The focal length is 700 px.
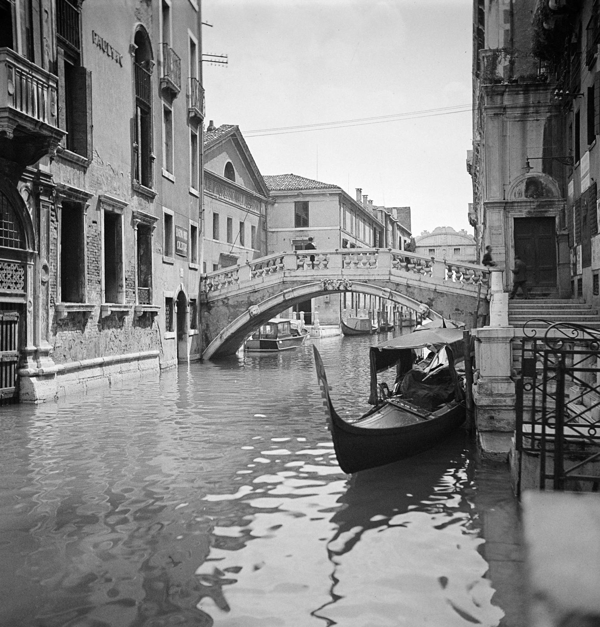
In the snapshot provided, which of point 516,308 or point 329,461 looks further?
point 516,308

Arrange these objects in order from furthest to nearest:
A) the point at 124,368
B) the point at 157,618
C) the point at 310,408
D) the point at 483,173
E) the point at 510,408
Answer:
the point at 483,173 → the point at 124,368 → the point at 310,408 → the point at 510,408 → the point at 157,618

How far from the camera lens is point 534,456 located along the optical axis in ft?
17.8

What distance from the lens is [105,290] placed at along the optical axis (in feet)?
46.0

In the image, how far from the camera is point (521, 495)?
5.63 m

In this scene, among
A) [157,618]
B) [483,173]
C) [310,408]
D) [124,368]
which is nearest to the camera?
[157,618]

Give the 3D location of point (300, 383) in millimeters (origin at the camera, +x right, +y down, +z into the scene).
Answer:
(8, 1475, 14820)

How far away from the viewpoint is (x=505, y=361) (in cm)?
731

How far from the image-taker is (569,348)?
7.77 m

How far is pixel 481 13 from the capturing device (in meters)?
20.8

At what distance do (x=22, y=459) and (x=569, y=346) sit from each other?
606 centimetres

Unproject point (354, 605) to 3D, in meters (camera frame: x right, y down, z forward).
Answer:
(0.31, 1.62, 3.91)

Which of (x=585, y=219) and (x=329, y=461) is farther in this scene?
(x=585, y=219)

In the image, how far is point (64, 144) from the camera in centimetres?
1209

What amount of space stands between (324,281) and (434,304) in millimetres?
3053

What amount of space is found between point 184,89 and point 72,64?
5.87 meters

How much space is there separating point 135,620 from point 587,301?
1031 centimetres

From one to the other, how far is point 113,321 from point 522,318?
773cm

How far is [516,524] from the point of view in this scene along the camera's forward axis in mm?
5266

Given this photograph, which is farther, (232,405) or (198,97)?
(198,97)

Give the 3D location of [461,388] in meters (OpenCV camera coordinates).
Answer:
(2.10, 0.98, 9.13)

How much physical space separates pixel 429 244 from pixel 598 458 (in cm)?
6564

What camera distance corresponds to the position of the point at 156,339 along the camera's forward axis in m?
16.1
